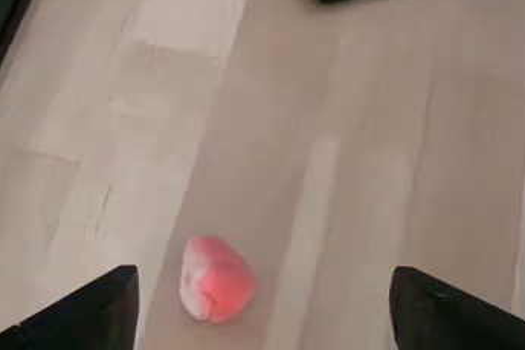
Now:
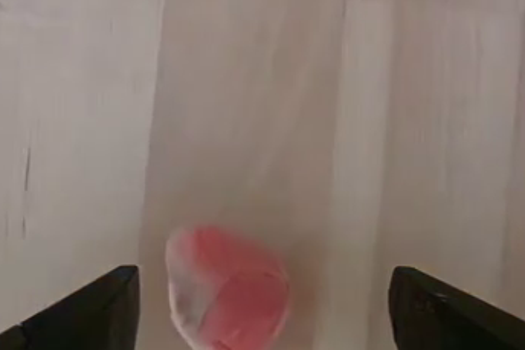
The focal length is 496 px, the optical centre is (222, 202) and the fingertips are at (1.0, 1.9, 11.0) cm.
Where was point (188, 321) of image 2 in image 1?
[190, 289]
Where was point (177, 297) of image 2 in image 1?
[186, 274]
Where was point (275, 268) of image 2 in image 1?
[250, 268]
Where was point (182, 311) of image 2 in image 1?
[188, 283]
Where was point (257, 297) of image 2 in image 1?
[237, 277]
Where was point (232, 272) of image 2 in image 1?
[225, 261]
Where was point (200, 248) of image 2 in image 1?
[206, 245]
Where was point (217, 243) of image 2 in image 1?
[217, 245]
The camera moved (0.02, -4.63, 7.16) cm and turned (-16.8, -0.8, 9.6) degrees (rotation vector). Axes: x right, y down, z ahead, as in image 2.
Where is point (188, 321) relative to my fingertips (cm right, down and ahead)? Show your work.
In image 1: (190, 289)
Lens distortion: small
Corrected for the turn = (190, 289) rotated by (16.8, 0.8, -9.6) degrees = (200, 147)
Shift in y = 147 - 321 = -174 px
Pixels from centre = 147 - 202 = -55 px
Depth = (focal length * move down - pixels from centre * move ahead) / shift = (496 * (-4.63) - (-55) * 7.16) / (-174) = (-2296.48 - (-393.8)) / (-174) = -1902.68 / (-174) = 10.9 cm
Right of the camera = (x - centre x) * depth / focal length = (188 - 222) * 10.9 / 496 = -0.7 cm
Down from the camera = (y - centre y) * depth / focal length = (321 - 202) * 10.9 / 496 = 2.6 cm
Offset = (right, down, depth) - fingertips = (-0.7, 2.6, 10.9) - (1.0, 1.9, 11.0) = (-1.7, 0.7, -0.1) cm
Is that point where the fingertips would close? yes
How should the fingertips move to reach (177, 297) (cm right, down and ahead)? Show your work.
In image 1: (186, 274)
Lens distortion: small
Corrected for the turn = (186, 274) rotated by (16.8, 0.8, -9.6) degrees = (193, 133)
Shift in y = 133 - 297 = -164 px
Pixels from centre = 133 - 202 = -69 px
Depth = (focal length * move down - pixels from centre * move ahead) / shift = (496 * (-4.63) - (-69) * 7.16) / (-164) = (-2296.48 - (-494.04)) / (-164) = -1802.44 / (-164) = 11.0 cm
Right of the camera = (x - centre x) * depth / focal length = (177 - 222) * 11.0 / 496 = -1.0 cm
Down from the camera = (y - centre y) * depth / focal length = (297 - 202) * 11.0 / 496 = 2.1 cm
Offset = (right, down, depth) - fingertips = (-1.0, 2.1, 11.0) - (1.0, 1.9, 11.0) = (-2.0, 0.2, 0.0) cm
Is that point where the fingertips would close? maybe
